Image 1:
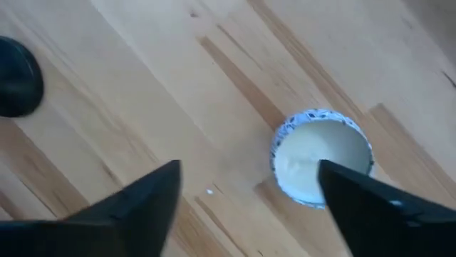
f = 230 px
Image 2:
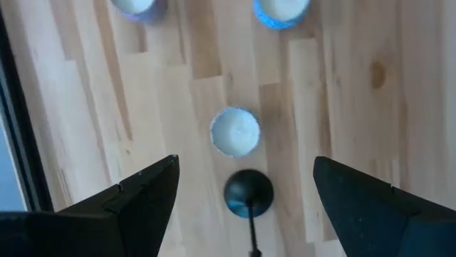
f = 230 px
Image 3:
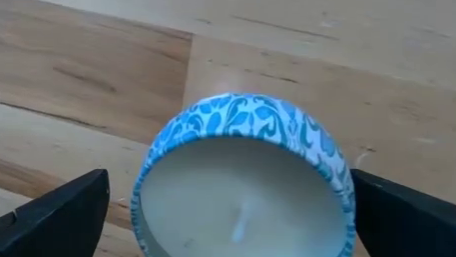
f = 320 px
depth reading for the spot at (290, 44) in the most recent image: 9.1 cm
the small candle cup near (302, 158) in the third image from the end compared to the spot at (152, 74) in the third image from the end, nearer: The small candle cup near (302, 158) in the third image from the end
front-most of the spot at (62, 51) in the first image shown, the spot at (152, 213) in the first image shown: The spot at (152, 213) in the first image shown
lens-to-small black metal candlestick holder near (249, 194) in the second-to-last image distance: 30.6 cm
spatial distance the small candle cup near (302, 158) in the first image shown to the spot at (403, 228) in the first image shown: 8.9 cm
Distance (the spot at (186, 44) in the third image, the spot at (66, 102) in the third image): 4.8 cm
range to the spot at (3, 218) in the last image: 6.6 cm
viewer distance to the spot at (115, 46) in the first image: 18.0 cm
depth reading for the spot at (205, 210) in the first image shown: 19.9 cm
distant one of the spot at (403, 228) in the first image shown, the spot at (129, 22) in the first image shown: The spot at (129, 22) in the first image shown
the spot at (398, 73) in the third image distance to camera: 9.0 cm
